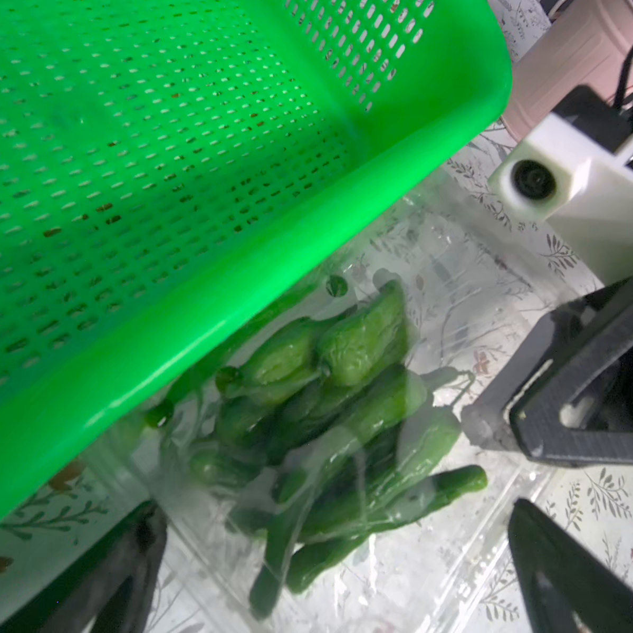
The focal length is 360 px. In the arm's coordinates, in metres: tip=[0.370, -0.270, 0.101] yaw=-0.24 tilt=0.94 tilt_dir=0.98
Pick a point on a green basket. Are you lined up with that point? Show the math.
Green basket: pixel (99, 168)
Where the gripper would land, going straight down: (259, 498)
Offset right in the picture ~ -0.092 m
Offset up in the picture ~ 0.141 m
Picture right, in the arm's axes = (cos(yaw), sin(yaw)) = (cos(-0.24), sin(-0.24)) = (0.971, -0.238)
Picture up, in the arm's axes = (-sin(yaw), cos(yaw)) = (0.238, 0.971)
Move = offset right * picture right + offset up * picture up = -0.092 * (0.971, -0.238) + 0.141 * (0.238, 0.971) = (-0.056, 0.159) m
New position = tip + move = (0.370, -0.270) + (-0.056, 0.159) = (0.314, -0.111) m
Distance to move = sqrt((-0.056)**2 + 0.159**2) = 0.169 m
Lined up (within 0.02 m)? 0.169 >= 0.02, so no
